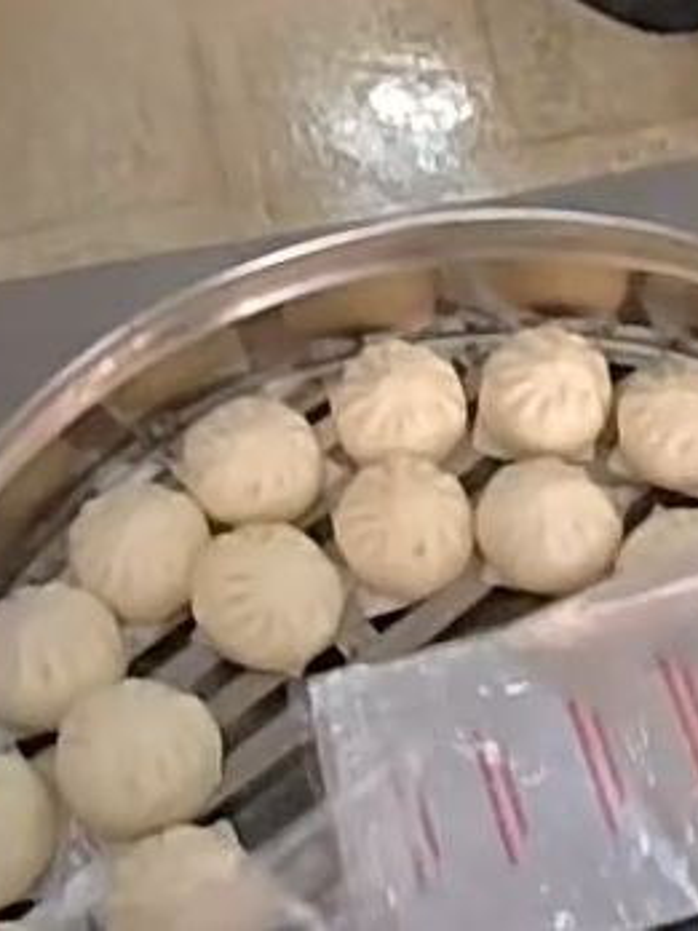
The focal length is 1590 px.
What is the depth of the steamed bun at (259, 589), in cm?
75.4
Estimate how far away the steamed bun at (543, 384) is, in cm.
81.6
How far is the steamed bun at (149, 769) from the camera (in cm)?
70.9
